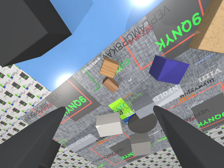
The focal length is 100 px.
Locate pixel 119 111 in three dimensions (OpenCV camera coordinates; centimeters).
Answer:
(2.2, 8.0, 28.6)

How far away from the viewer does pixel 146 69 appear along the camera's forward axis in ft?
0.757

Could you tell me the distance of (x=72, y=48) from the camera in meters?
0.209

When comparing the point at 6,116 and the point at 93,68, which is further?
the point at 6,116

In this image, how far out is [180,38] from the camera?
202 mm

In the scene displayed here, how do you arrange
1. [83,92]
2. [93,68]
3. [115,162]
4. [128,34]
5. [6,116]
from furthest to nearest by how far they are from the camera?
[6,116], [115,162], [83,92], [93,68], [128,34]

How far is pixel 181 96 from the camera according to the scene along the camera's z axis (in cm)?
26.7

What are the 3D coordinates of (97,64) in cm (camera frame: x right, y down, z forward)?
(-3.4, -4.6, 22.3)

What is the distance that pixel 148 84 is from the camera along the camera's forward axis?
0.248 metres

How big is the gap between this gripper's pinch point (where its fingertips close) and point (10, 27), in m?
0.153

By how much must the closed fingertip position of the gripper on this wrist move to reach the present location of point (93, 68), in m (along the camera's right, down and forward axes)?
(-0.043, -0.064, 0.120)

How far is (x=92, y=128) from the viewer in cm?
31.6

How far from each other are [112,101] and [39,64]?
0.198 metres

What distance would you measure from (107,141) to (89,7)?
389mm

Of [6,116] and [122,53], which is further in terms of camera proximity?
[6,116]

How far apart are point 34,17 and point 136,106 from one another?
0.788ft

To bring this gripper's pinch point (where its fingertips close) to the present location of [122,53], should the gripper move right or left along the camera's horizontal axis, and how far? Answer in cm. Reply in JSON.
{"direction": "right", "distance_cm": 2.5}

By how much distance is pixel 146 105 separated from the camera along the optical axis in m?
0.225

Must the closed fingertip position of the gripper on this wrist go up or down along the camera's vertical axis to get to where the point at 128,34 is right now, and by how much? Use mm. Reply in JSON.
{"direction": "up", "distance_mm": 128}

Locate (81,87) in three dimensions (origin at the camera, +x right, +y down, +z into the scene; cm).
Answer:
(-8.0, 1.0, 24.9)

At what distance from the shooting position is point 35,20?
11.4 cm

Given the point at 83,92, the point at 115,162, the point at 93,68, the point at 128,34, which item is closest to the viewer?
the point at 128,34

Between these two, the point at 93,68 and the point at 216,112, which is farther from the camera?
the point at 216,112

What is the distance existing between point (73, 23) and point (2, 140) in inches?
92.44

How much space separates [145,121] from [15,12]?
0.349 meters

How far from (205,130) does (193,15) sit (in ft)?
1.208

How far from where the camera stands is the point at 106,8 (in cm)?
17.9
